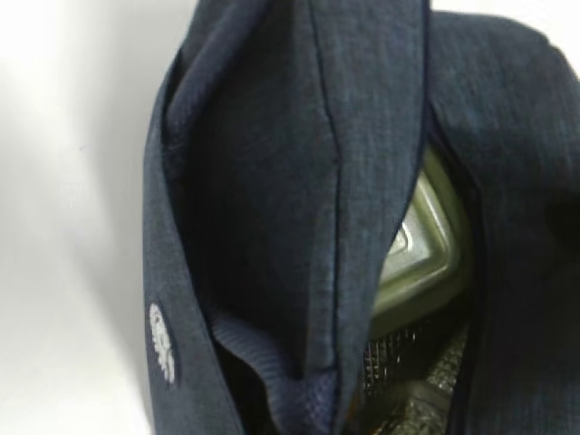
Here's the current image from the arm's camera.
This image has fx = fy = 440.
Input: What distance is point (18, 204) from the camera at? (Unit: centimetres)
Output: 25.3
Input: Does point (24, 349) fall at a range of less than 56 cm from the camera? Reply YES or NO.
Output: YES
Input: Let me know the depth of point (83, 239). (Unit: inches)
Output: 10.3
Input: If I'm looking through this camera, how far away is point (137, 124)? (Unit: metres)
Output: 0.277
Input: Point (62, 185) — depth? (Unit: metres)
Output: 0.261
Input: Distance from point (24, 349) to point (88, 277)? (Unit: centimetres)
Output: 4.9
